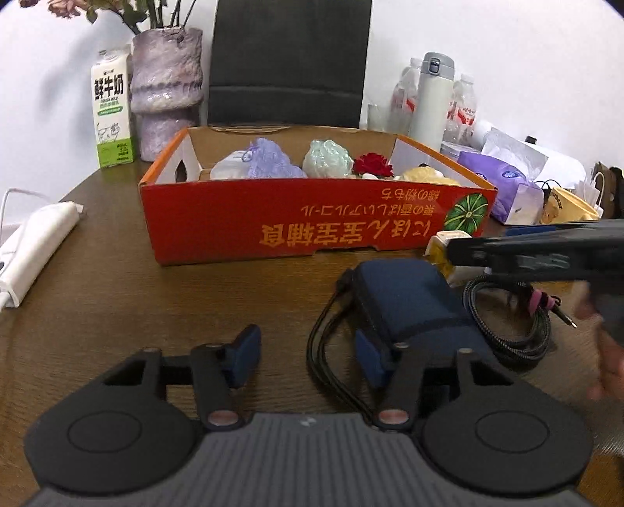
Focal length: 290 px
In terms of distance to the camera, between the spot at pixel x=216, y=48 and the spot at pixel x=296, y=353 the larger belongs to the spot at pixel x=216, y=48.
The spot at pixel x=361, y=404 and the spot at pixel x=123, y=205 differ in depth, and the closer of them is the spot at pixel x=361, y=404.
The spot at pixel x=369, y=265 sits 190 mm from the camera.
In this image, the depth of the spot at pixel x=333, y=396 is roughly 141 mm.
